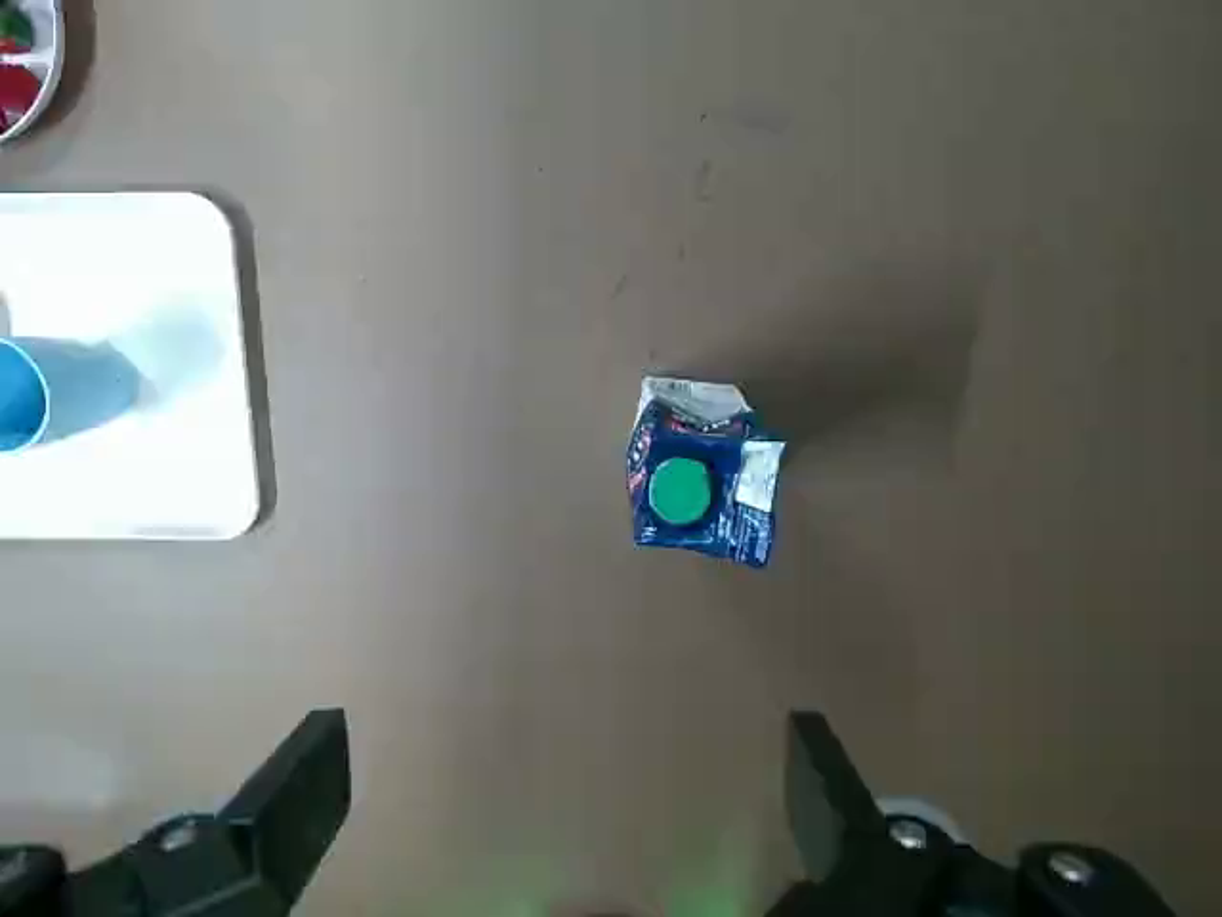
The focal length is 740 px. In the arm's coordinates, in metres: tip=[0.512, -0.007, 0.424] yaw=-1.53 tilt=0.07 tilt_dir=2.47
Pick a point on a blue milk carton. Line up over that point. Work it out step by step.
Blue milk carton: pixel (703, 476)
Where the gripper would land: (627, 447)
Offset right in the image ≈ 0.043 m
Offset up in the image ≈ 0.007 m (measured in the arm's xy plane; from this camera angle, the point appears below the landing spot)
Image right, in the arm's axes = (cos(yaw), sin(yaw)) = (cos(-1.53), sin(-1.53)) = (0.041, -0.999)
Image up, in the arm's axes = (-sin(yaw), cos(yaw)) = (0.999, 0.041)
Move = offset right × image right + offset up × image up = 0.043 × (0.041, -0.999) + 0.007 × (0.999, 0.041) = (0.009, -0.043) m
Goal = tip + move = (0.512, -0.007) + (0.009, -0.043) = (0.521, -0.050) m
Distance to move = √(0.009² + (-0.043)²) = 0.044 m
Lined up already (within 0.02 m)? 0.044 ≥ 0.02, so no
